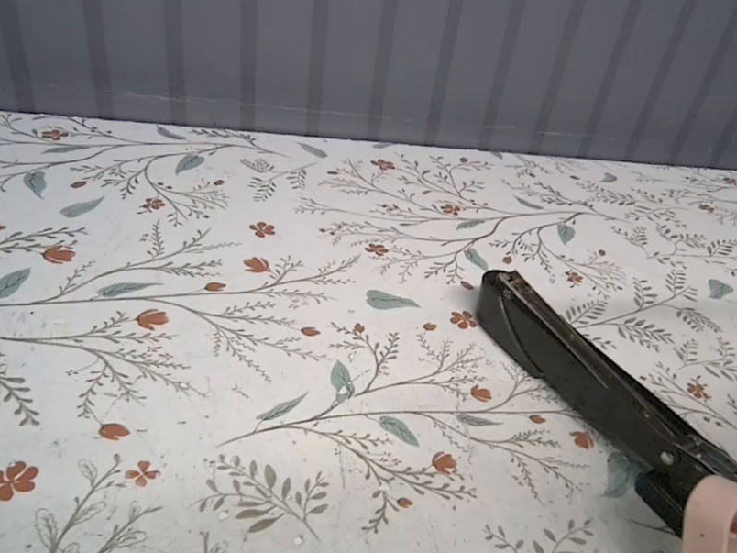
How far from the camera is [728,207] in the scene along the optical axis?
1.881ft

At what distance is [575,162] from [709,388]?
295mm

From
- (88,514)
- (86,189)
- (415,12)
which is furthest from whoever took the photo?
(415,12)

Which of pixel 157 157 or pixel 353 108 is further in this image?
pixel 353 108

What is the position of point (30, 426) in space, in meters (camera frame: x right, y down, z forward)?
(-0.140, 0.060, 0.263)

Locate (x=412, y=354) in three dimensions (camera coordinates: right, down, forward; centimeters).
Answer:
(2.5, 4.1, 33.4)

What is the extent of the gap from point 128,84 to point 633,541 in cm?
49.6

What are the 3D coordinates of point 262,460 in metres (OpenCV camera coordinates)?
(-0.045, 0.076, 0.263)

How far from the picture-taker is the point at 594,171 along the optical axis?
0.59 meters

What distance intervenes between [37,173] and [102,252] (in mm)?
97

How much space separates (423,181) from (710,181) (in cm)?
31.8

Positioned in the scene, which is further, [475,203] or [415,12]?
[415,12]

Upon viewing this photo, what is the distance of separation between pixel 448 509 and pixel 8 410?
19.1 cm

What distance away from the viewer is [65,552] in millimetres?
218

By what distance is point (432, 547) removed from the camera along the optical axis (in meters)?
0.24

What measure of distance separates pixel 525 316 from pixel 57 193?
29.6cm

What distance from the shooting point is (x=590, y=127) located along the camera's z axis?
648 mm

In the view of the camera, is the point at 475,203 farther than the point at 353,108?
No

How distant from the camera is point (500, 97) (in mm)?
612

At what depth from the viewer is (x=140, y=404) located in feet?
0.92

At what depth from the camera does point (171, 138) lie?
0.50 meters

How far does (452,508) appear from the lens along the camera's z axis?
0.25 m

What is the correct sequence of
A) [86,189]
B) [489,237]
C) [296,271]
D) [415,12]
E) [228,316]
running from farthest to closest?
1. [415,12]
2. [489,237]
3. [86,189]
4. [296,271]
5. [228,316]
